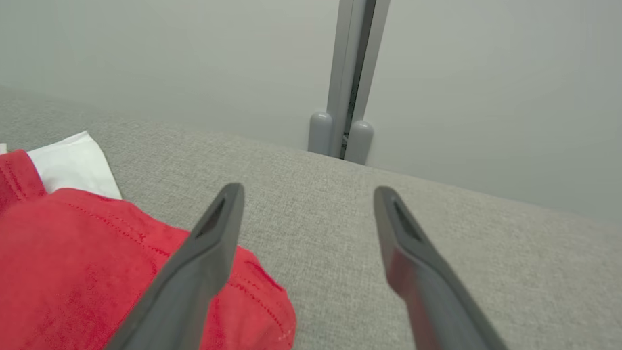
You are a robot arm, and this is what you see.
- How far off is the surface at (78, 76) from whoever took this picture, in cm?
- 65.7 centimetres
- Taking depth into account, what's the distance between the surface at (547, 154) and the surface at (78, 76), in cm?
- 86.0 centimetres
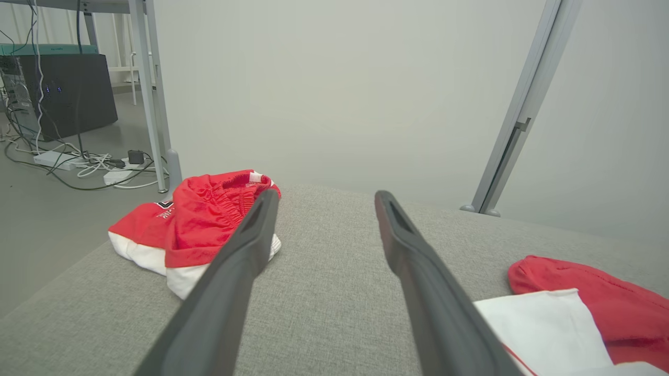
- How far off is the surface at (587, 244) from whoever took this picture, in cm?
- 38.3 centimetres
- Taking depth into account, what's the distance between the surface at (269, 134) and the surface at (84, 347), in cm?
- 63.6 centimetres
